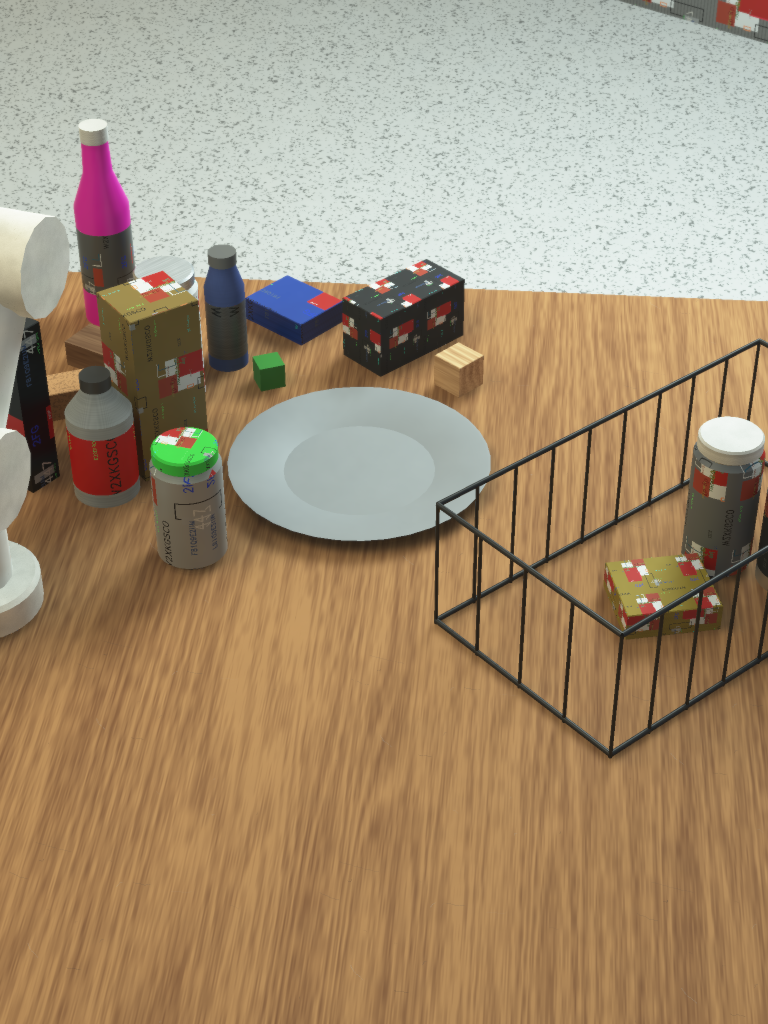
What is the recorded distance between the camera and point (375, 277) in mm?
3509

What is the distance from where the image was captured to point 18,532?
1.788 m

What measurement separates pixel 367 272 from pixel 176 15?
131.9 cm

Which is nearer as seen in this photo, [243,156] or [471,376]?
[471,376]

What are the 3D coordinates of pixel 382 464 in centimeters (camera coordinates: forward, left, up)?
(186.8, 0.2, 4.8)

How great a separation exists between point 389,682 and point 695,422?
0.507 metres

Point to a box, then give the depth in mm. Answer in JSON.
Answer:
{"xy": [658, 588], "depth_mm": 1674}

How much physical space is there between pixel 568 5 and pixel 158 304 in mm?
3040

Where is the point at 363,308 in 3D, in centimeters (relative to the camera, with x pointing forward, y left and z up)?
(197.4, 2.2, 21.5)

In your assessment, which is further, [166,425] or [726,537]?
[166,425]

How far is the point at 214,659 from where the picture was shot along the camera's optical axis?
1.643 m

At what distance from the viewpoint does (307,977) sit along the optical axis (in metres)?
1.366

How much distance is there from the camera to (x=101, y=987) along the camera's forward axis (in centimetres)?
135.9

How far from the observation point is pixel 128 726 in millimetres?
1576

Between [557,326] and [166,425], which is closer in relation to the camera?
[166,425]

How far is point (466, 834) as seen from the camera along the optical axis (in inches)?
58.15

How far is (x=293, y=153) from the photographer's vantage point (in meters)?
3.919

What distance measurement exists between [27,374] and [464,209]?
6.800 ft
